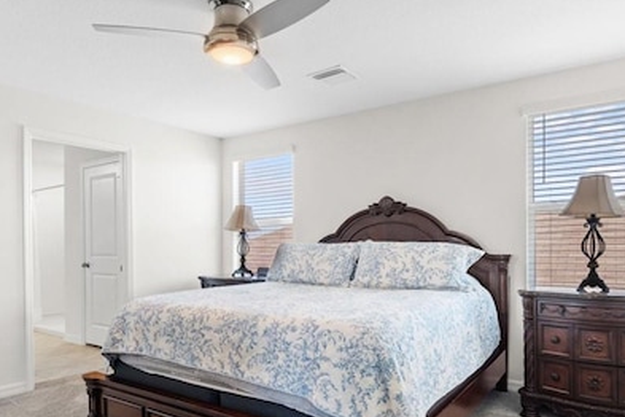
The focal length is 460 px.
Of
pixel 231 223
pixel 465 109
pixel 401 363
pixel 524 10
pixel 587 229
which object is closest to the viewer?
pixel 401 363

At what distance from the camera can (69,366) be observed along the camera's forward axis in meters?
4.49

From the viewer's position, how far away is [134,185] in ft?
15.8

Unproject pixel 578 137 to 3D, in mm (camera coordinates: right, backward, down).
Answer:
(1992, -3466, -519)

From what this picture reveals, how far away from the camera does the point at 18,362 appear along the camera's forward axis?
12.3 ft

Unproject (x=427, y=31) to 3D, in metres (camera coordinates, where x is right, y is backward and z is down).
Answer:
(0.71, -2.94, -1.07)

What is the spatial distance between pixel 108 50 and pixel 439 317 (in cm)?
274

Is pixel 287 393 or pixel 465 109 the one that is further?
pixel 465 109

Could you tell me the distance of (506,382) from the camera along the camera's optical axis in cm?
347

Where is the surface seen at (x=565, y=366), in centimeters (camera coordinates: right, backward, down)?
(163, -284, 102)

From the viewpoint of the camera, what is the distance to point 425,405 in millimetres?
1976

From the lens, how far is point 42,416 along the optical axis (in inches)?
124

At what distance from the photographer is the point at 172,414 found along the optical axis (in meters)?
2.37

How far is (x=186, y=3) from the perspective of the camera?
2665 millimetres

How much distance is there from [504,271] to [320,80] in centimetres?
209

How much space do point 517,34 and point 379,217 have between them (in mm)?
1867

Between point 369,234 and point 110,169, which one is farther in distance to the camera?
point 110,169

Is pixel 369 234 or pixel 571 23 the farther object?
pixel 369 234

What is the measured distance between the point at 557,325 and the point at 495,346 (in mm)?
523

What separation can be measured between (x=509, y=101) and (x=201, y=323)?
2930 mm

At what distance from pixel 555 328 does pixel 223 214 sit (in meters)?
3.93

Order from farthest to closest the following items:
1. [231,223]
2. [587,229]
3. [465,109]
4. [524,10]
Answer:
1. [231,223]
2. [465,109]
3. [587,229]
4. [524,10]

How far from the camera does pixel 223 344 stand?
2256 millimetres
